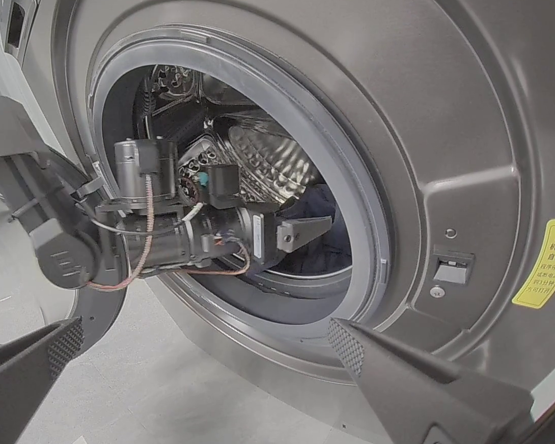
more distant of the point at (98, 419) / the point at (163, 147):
the point at (98, 419)
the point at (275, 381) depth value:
0.421 metres
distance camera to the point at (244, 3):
0.096 metres
